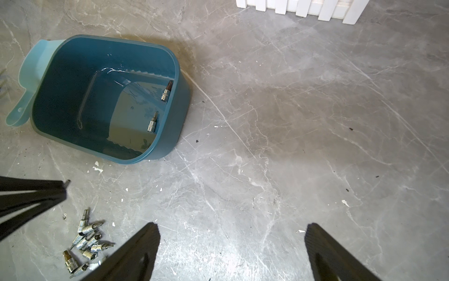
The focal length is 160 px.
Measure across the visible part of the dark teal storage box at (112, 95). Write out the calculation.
Actual size ~ 24.9 cm
Endpoints: (44, 73), (184, 118)
Apparent size = sqrt((184 - 44)**2 + (118 - 73)**2) = 147 px
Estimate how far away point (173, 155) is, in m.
0.269
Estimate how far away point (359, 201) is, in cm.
21.0
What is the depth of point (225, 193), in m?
0.242
